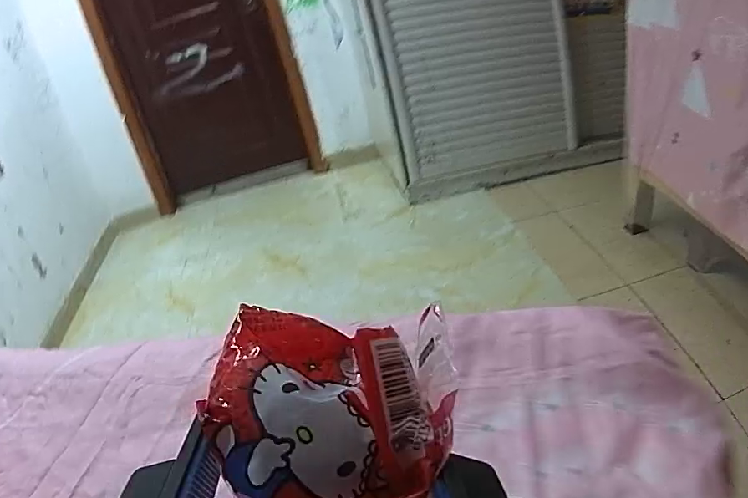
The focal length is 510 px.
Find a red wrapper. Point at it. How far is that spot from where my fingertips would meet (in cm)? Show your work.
Where the fingertips would meet: pixel (314, 436), depth ≈ 12.9 cm
Red wrapper: pixel (332, 432), depth ≈ 10.2 cm
Forward = object depth - fingertip depth = 10.2 - 12.9 = -2.7 cm
Right of the fingertips ≈ 0.3 cm
Down from the fingertips ≈ -0.9 cm
Straight-line distance = √(forward² + right² + down²) = √((-2.7)² + 0.3² + (-0.9)²) = 2.9 cm
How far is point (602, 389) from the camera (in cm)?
20.8
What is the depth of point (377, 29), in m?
1.628
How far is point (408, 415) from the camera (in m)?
0.103
